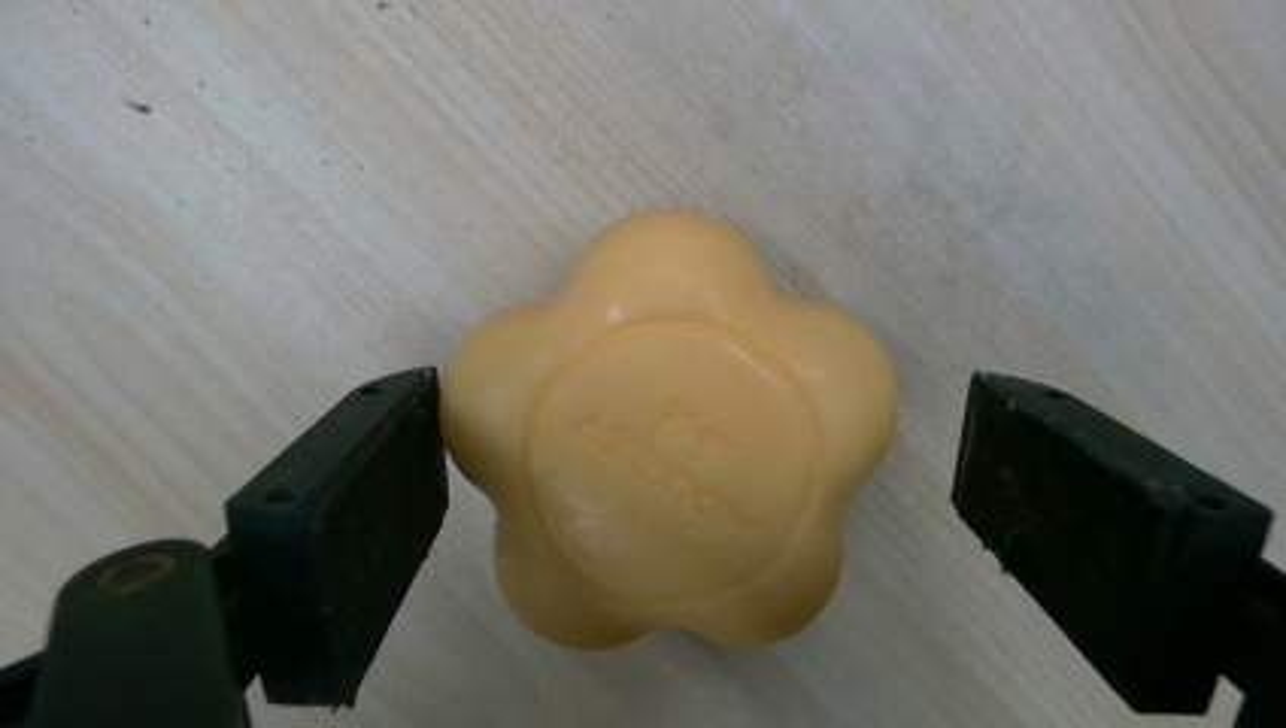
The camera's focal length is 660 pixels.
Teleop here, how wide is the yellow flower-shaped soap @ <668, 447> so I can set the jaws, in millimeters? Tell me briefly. The true width of the yellow flower-shaped soap @ <668, 447> is 54 millimeters.
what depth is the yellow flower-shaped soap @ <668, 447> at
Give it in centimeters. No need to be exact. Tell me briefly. In camera coordinates, the yellow flower-shaped soap @ <668, 447> has a depth of 7 centimeters.
